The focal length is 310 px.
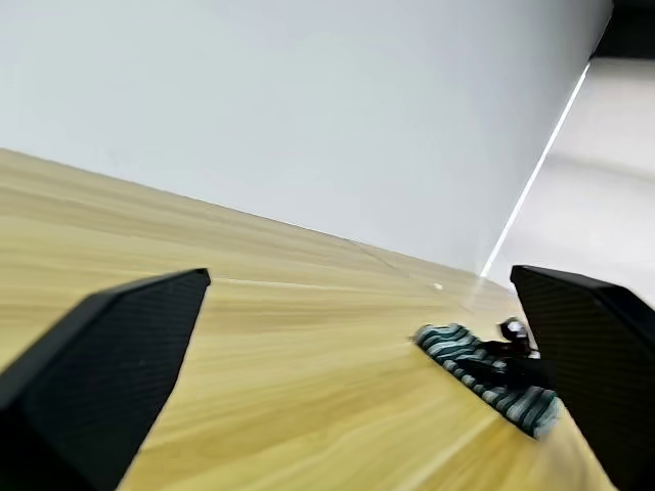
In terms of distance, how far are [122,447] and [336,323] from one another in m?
0.37

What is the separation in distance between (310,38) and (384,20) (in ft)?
0.73

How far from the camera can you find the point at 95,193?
502 millimetres

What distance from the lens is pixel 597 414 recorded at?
2.59 inches

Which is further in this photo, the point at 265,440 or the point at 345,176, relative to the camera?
the point at 345,176

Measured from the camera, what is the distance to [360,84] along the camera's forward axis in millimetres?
795

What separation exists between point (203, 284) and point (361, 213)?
35.69 inches

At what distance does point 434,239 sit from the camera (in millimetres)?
1217

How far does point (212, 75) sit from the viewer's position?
61.1 cm

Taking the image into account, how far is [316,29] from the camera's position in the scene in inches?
26.87

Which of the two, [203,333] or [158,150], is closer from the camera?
[203,333]

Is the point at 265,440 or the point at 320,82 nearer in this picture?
the point at 265,440

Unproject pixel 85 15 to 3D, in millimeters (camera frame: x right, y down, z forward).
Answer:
(-389, -386, 473)

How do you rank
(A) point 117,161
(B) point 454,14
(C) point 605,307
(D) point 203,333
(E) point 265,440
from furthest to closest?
(B) point 454,14, (A) point 117,161, (D) point 203,333, (E) point 265,440, (C) point 605,307

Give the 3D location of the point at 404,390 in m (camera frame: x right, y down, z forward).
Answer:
(0.077, 0.139, 0.338)

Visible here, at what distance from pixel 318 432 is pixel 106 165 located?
0.61 meters

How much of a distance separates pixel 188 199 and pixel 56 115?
246 millimetres

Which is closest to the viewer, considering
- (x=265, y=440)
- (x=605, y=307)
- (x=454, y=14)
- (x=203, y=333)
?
(x=605, y=307)

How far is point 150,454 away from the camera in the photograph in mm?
174

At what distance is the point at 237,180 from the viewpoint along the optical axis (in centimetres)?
72.5

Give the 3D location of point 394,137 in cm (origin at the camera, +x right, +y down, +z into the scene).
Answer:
(17.9, -37.2, 91.9)

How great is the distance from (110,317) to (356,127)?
0.87 meters

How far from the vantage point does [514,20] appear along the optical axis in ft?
3.26
